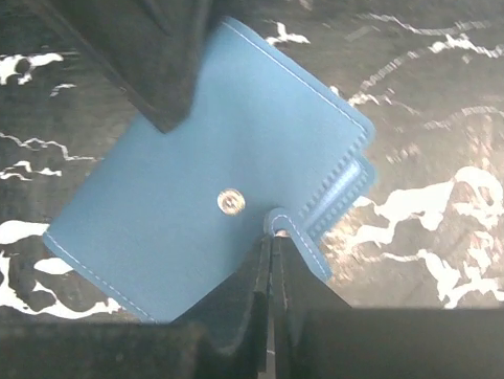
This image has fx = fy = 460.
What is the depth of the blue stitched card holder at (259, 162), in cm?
16.6
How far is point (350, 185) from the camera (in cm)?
16.8
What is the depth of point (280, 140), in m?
0.163
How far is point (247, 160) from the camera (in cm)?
16.2
